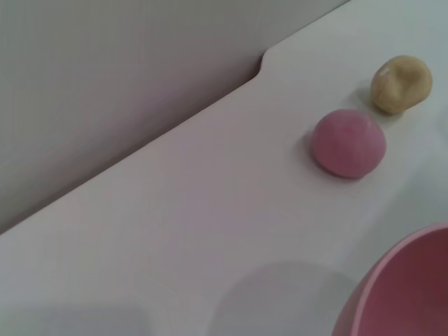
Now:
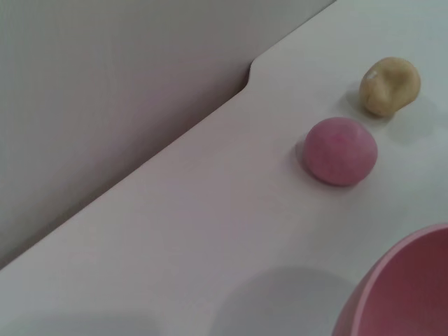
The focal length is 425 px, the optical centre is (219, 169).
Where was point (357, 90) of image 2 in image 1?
[368, 87]
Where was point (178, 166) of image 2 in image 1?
[186, 149]
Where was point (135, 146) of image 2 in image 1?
[143, 127]
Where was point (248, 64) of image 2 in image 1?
[260, 55]
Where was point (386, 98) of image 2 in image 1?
[397, 95]
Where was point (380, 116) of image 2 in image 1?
[390, 114]
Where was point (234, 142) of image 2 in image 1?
[243, 129]
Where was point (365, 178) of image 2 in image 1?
[371, 172]
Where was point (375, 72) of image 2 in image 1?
[388, 69]
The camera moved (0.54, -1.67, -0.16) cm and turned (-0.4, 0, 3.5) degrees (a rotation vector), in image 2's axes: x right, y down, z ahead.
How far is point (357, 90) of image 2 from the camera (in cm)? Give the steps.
In image 1: (368, 87)
Lens distortion: small
With the camera's turn undone = (368, 87) rotated by (0.4, 0, -3.5) degrees = (363, 75)
Parallax in y = 75 - 90 = -15 px
Pixels from centre = 75 - 169 = -94 px
Depth = (focal length * move down - pixels from centre * move ahead) / parallax = (425 * (-1.67) - (-94) * (-0.16)) / (-15) = (-709.75 - 15.04) / (-15) = -724.79 / (-15) = 48.3 cm
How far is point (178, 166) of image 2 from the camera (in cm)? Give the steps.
In image 1: (186, 149)
Lens distortion: small
With the camera's turn undone = (186, 149) rotated by (0.4, 0, -3.5) degrees = (185, 148)
Parallax in y = 148 - 166 = -18 px
Pixels from centre = 148 - 169 = -21 px
Depth = (focal length * move down - pixels from centre * move ahead) / parallax = (425 * (-1.67) - (-21) * (-0.16)) / (-18) = (-709.75 - 3.36) / (-18) = -713.11 / (-18) = 39.6 cm
